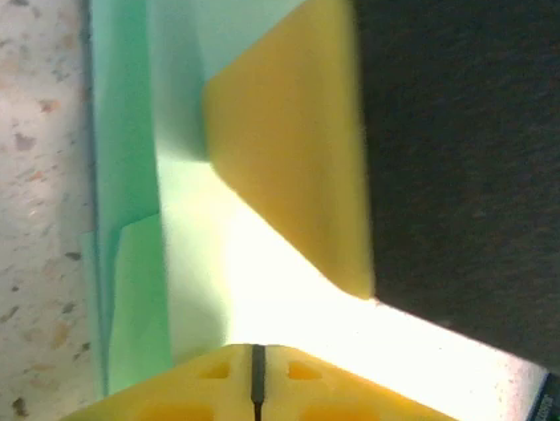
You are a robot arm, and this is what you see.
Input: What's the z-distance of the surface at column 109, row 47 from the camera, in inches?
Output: The depth is 3.5 inches.
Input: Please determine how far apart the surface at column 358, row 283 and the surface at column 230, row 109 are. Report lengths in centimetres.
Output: It comes to 4.1 centimetres.
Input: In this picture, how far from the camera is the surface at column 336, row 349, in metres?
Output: 0.163 metres, roughly.
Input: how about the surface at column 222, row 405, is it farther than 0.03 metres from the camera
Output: yes
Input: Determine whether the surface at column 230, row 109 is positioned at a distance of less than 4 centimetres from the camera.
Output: no
